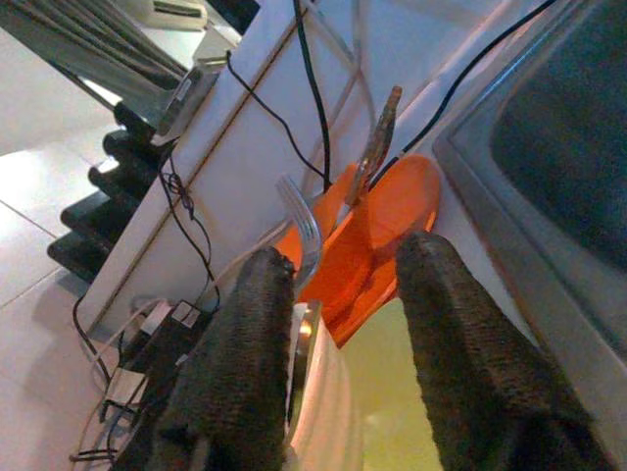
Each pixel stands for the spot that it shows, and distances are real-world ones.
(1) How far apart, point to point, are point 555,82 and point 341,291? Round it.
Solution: 27 centimeters
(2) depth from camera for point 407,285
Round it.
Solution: 9 centimeters
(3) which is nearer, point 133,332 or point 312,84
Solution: Point 312,84
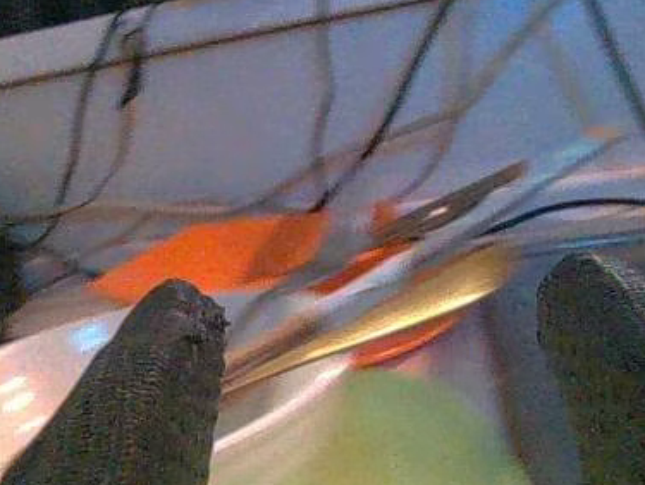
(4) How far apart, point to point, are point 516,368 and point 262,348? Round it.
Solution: 17 centimeters
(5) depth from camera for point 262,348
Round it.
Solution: 22 centimeters
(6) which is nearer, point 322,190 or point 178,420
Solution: Point 178,420
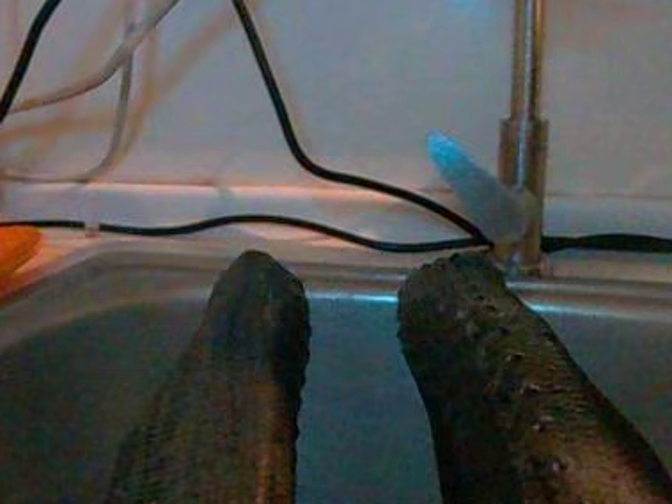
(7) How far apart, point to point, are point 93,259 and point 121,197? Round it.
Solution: 9 centimeters
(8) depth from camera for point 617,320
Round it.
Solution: 38 centimeters
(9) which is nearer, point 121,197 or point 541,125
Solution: Point 541,125
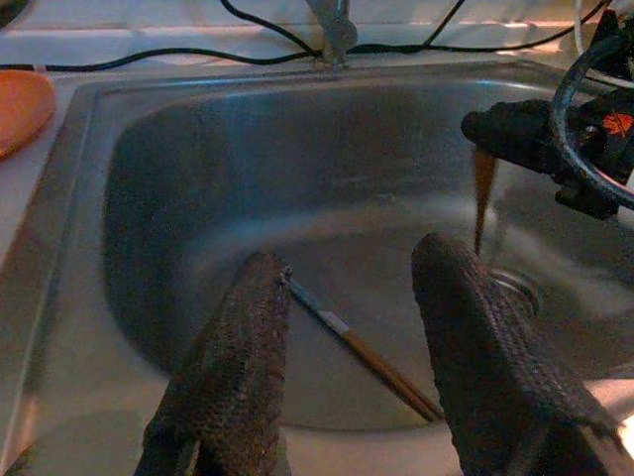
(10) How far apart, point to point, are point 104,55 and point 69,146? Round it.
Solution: 20 centimeters
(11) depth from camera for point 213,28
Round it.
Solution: 44 centimeters
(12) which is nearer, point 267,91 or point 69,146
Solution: Point 69,146
